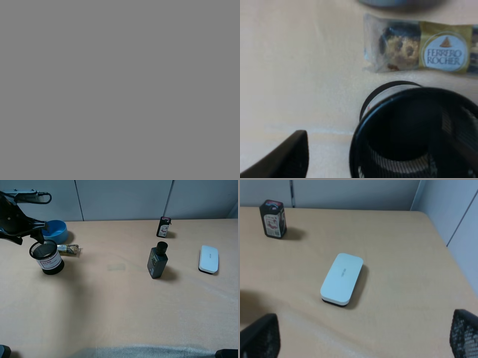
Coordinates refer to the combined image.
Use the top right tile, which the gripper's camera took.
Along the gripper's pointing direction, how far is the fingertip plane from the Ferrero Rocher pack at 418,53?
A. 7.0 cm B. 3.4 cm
A

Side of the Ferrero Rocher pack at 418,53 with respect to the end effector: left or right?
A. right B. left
A

